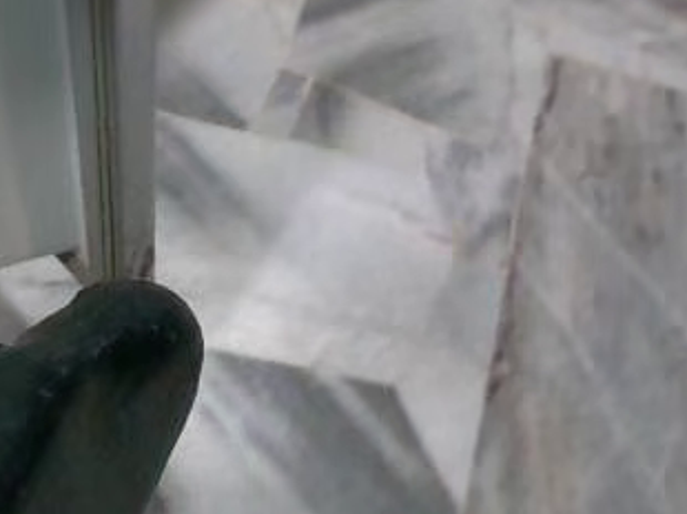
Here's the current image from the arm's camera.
Is the spot at pixel (171, 344) farther from the camera than the spot at pixel (273, 450)?
Answer: No
For the spot at pixel (382, 207) and the spot at pixel (324, 21), whose distance to the camera is larger?
Answer: The spot at pixel (324, 21)
Determine the distance from the spot at pixel (171, 344) to the spot at pixel (382, 207).
Answer: Around 1.020 m
Need depth of the spot at pixel (626, 444) from the camera.
Answer: Around 0.970 m
How far away from the viewer does the spot at pixel (439, 280) sit?
Answer: Around 1.057 m
